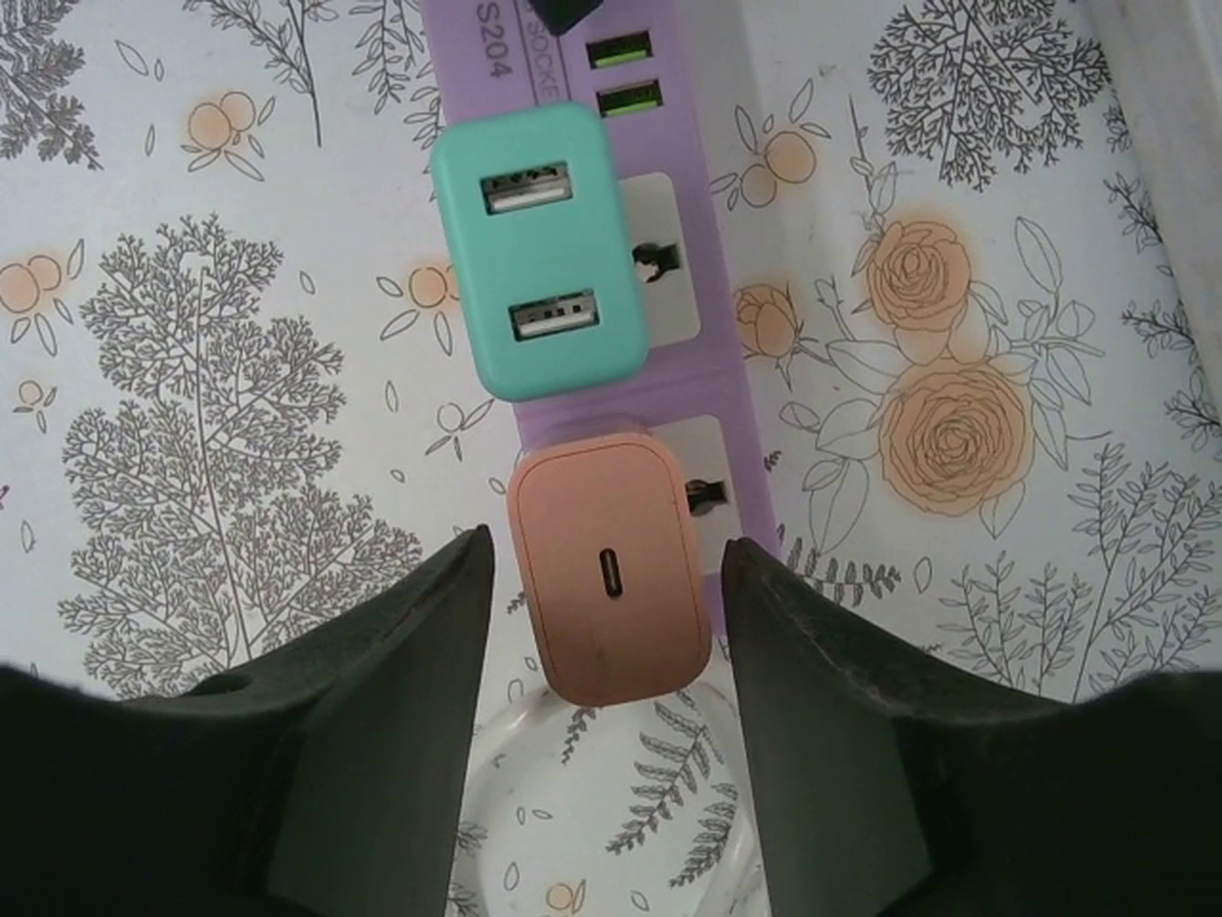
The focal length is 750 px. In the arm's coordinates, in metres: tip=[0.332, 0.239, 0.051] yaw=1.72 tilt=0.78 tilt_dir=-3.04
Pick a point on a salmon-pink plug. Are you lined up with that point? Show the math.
Salmon-pink plug: pixel (606, 574)
Going straight down, the gripper lands at: (606, 552)
Error right in the picture ≈ -0.002 m
Error up in the picture ≈ 0.003 m
Picture right, in the arm's axes = (cos(yaw), sin(yaw)) = (cos(1.72), sin(1.72)) = (-0.149, 0.989)
Picture up, in the arm's axes = (-sin(yaw), cos(yaw)) = (-0.989, -0.149)
Move = error right × picture right + error up × picture up = -0.002 × (-0.149, 0.989) + 0.003 × (-0.989, -0.149) = (-0.003, -0.002) m
Goal = tip + move = (0.332, 0.239) + (-0.003, -0.002) = (0.329, 0.237) m
Length of the move = √((-0.003)² + (-0.002)²) = 0.004 m
Lined up (within 0.02 m)? 0.004 < 0.02, so yes
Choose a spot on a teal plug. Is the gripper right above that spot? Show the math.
Teal plug: pixel (545, 249)
Going straight down, the gripper lands at: (606, 552)
Error right in the picture ≈ -0.011 m
Error up in the picture ≈ 0.051 m
Picture right, in the arm's axes = (cos(yaw), sin(yaw)) = (cos(1.72), sin(1.72)) = (-0.149, 0.989)
Picture up, in the arm's axes = (-sin(yaw), cos(yaw)) = (-0.989, -0.149)
Move = error right × picture right + error up × picture up = -0.011 × (-0.149, 0.989) + 0.051 × (-0.989, -0.149) = (-0.049, -0.018) m
Goal = tip + move = (0.332, 0.239) + (-0.049, -0.018) = (0.283, 0.221) m
Length of the move = √((-0.049)² + (-0.018)²) = 0.052 m
Lined up (within 0.02 m)? 0.052 ≥ 0.02, so no
